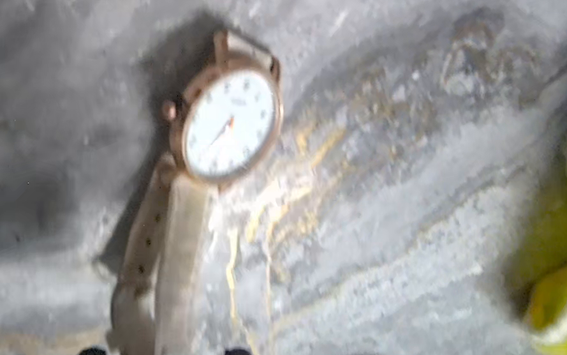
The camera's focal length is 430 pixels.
Q: Taking depth into account, what's the distance between the spot at pixel 31,131 and the spot at pixel 150,223?
(a) 6.1 cm
(b) 2.3 cm
(c) 3.8 cm
(d) 1.5 cm
A: (c) 3.8 cm
Q: Does the spot at pixel 330,189 appear closer to the camera than the spot at pixel 31,131 in this picture?
(a) No
(b) Yes
A: (a) No
Q: Measure how far the spot at pixel 61,69 and the spot at pixel 330,189 are from each other.
(a) 14.7 cm
(b) 24.7 cm
(c) 8.8 cm
(d) 41.6 cm
A: (c) 8.8 cm
Q: how far is the white-dial watch at 233,123 from the spot at pixel 390,110 in real life
(a) 5.6 cm
(b) 8.0 cm
A: (a) 5.6 cm
Q: What depth does the camera see the white-dial watch at 233,123 at?
(a) 10.6 cm
(b) 5.2 cm
A: (a) 10.6 cm
Q: Would you say the spot at pixel 150,223 lies more than 7 cm from where the camera is?
(a) No
(b) Yes
A: (b) Yes
